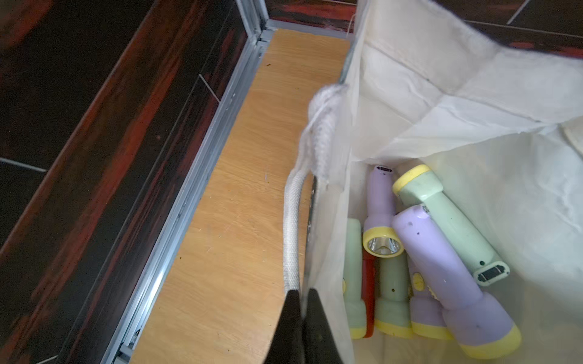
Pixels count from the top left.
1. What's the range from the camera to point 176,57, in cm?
around 31.9 centimetres
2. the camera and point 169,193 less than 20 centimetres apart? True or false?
false
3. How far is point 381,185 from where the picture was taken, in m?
around 0.217 metres
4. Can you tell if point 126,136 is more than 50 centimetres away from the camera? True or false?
false
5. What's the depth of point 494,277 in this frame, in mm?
around 176 millimetres
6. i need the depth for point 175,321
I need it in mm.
around 321 millimetres
